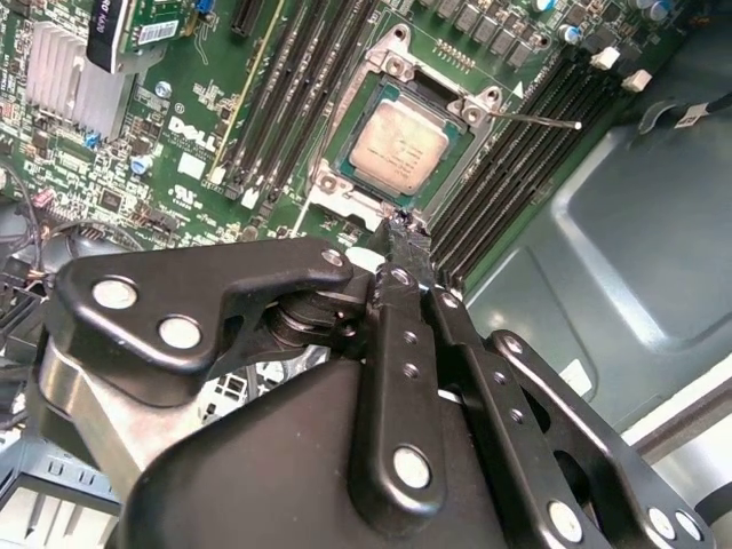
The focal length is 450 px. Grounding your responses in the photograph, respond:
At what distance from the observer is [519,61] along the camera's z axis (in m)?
0.215

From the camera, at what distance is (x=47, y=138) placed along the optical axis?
248 mm

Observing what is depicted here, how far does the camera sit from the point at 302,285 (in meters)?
0.102

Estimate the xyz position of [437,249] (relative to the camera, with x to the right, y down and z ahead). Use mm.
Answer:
(44, -14, 277)

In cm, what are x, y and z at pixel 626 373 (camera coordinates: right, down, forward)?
(9.5, 3.7, 16.4)

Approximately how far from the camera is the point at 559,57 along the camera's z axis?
0.713ft

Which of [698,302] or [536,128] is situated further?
[536,128]

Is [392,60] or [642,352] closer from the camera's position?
[642,352]

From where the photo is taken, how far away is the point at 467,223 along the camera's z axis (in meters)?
0.266

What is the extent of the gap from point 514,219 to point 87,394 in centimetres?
24.0

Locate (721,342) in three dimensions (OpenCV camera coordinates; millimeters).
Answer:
(111, 22, 139)

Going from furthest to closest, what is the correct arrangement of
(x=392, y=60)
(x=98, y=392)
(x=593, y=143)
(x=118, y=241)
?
(x=118, y=241) > (x=593, y=143) > (x=392, y=60) > (x=98, y=392)

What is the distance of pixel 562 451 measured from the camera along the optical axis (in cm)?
10.1

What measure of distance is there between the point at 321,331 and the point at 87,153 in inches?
8.56

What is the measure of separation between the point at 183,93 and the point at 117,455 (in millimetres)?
217

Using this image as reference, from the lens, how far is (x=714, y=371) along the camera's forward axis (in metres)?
0.128

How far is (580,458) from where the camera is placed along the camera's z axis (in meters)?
0.097

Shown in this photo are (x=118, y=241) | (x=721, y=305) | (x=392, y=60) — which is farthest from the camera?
(x=118, y=241)

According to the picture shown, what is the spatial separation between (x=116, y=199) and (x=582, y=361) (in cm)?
26.4

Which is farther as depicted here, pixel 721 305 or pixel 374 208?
pixel 374 208

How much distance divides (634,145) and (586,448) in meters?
0.183

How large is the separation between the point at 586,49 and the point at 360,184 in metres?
0.125

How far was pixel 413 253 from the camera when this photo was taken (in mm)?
150
